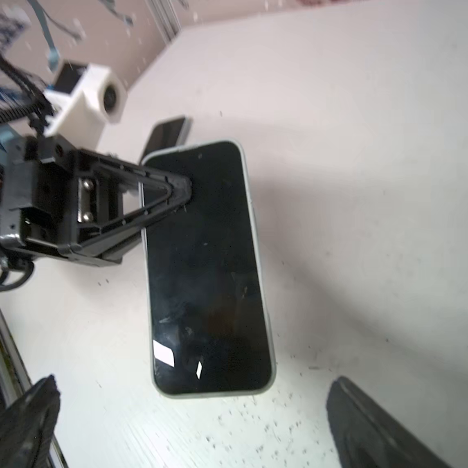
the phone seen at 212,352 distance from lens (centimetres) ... 16.4
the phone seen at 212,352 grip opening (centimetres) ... 7.1
